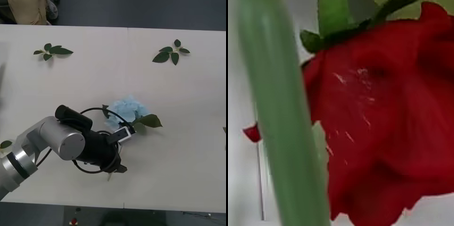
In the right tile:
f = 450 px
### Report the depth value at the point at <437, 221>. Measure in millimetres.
199 mm

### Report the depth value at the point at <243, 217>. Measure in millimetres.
219 mm

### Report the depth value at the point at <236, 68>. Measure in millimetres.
210 mm

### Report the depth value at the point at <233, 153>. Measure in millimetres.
216 mm

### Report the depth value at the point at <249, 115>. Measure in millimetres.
212 mm

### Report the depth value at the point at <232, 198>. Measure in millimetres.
219 mm

